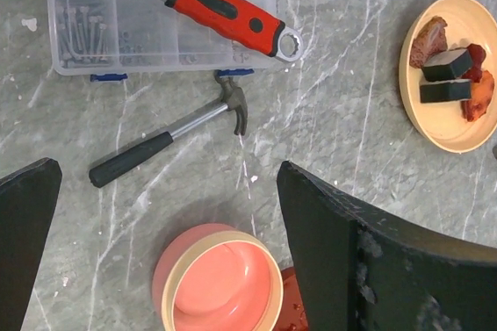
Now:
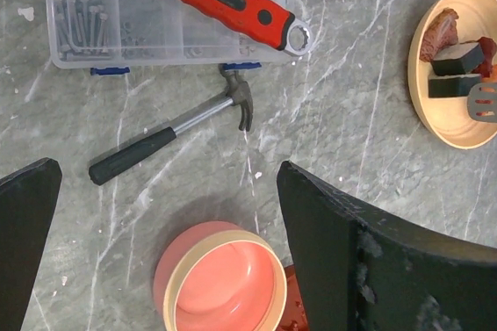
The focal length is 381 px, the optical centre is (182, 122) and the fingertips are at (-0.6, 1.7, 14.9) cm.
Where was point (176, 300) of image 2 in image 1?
[173, 300]
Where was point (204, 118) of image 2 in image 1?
[200, 123]
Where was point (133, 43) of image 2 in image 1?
[131, 51]
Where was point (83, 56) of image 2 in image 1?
[84, 64]
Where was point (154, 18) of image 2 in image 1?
[151, 28]
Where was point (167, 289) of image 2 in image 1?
[165, 289]
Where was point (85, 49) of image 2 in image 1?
[85, 57]
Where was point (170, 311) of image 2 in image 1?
[168, 311]
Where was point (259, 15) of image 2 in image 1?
[250, 23]
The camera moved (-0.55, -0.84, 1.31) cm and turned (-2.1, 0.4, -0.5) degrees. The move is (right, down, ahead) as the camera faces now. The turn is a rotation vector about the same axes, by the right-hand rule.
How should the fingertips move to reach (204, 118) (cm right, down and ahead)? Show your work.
In image 1: (200, 123)
Lens distortion: small
Corrected for the turn = (200, 123) rotated by (2.1, -0.4, 0.5) degrees = (197, 109)
Disparity in y = 109 − 118 = -9 px, too small to triangulate
Depth ≈ 34.9 cm
Right of the camera = (x − centre x) × depth ÷ focal length = (204 − 182) × 34.9 ÷ 381 = 2.0 cm
Down from the camera = (y − centre y) × depth ÷ focal length = (118 − 122) × 34.9 ÷ 381 = -0.4 cm
Offset = (right, down, depth) − fingertips = (2.0, -0.4, 34.9) − (-0.6, 1.7, 14.9) = (2.6, -2.1, 20.0) cm
Would the fingertips close on that exact spot? no
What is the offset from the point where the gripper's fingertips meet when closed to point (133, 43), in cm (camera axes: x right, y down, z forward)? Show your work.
In image 1: (131, 51)
Lens distortion: small
Corrected for the turn = (131, 51) rotated by (2.1, -0.4, 0.5) degrees = (129, 36)
Disparity in y = 36 − 43 = -7 px, too small to triangulate
Depth ≈ 29.0 cm
Right of the camera = (x − centre x) × depth ÷ focal length = (133 − 182) × 29.0 ÷ 381 = -3.7 cm
Down from the camera = (y − centre y) × depth ÷ focal length = (43 − 122) × 29.0 ÷ 381 = -6.0 cm
Offset = (right, down, depth) − fingertips = (-3.7, -6.0, 29.0) − (-0.6, 1.7, 14.9) = (-3.1, -7.7, 14.1) cm
Would the fingertips close on that exact spot? no
